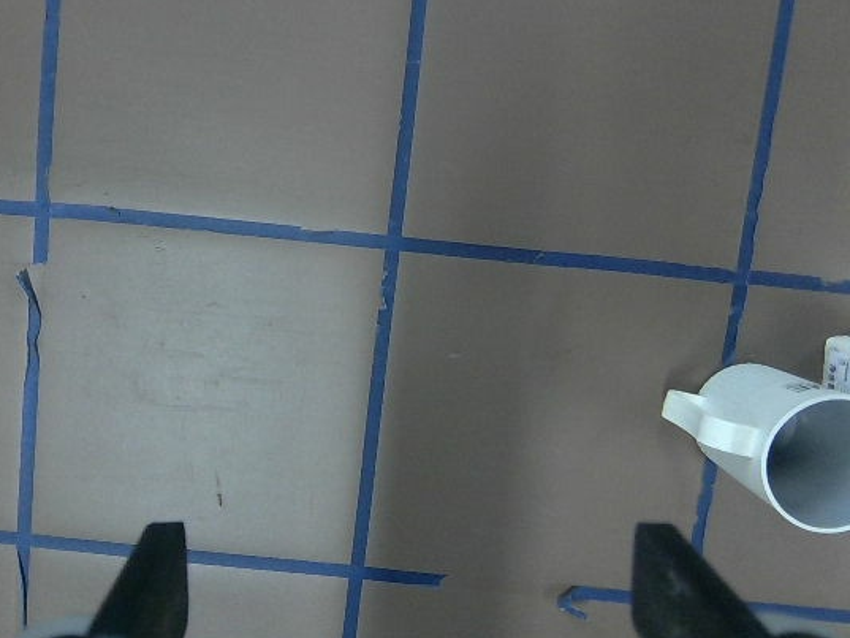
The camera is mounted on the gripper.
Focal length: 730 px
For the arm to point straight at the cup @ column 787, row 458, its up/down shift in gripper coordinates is 0.101 metres down.
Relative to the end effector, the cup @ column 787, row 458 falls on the right.
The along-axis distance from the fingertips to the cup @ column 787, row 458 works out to 0.328 metres.
